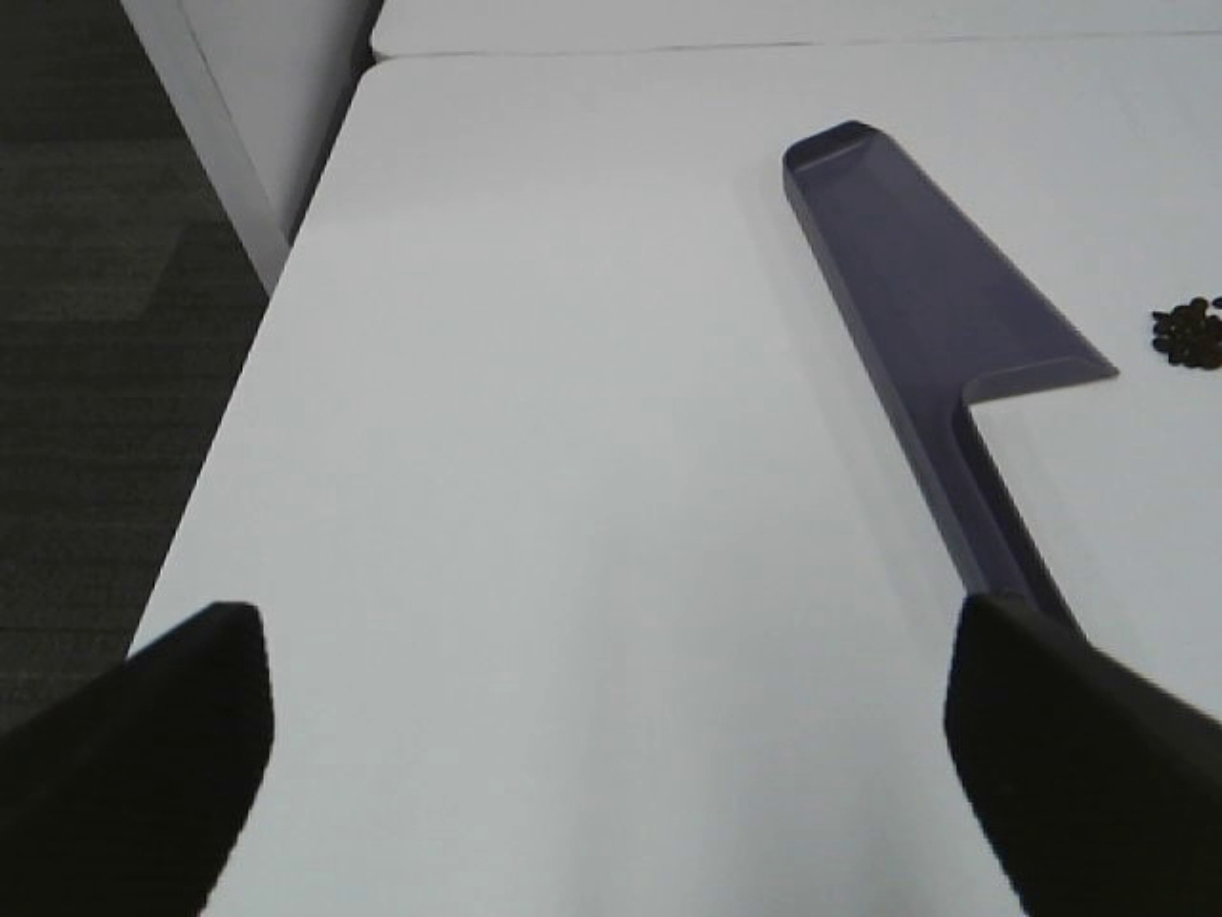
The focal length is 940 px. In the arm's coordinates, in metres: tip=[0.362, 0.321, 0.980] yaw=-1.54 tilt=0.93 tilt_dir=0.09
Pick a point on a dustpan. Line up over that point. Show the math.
Dustpan: at (936, 308)
Going straight down, the gripper lands at: (644, 887)
Gap right in the image ≈ 0.152 m
Gap up in the image ≈ 0.263 m
Image right, in the arm's axes = (cos(yaw), sin(yaw)) = (cos(-1.54), sin(-1.54)) = (0.031, -1.000)
Image up, in the arm's axes = (-sin(yaw), cos(yaw)) = (1.000, 0.031)
Move = gap right × image right + gap up × image up = 0.152 × (0.031, -1.000) + 0.263 × (1.000, 0.031) = (0.268, -0.144) m
Target = tip + move = (0.362, 0.321) + (0.268, -0.144) = (0.630, 0.177) m
Length of the move = √(0.268² + (-0.144)²) = 0.304 m
Already lined up (within 0.02 m)? 0.304 ≥ 0.02, so no
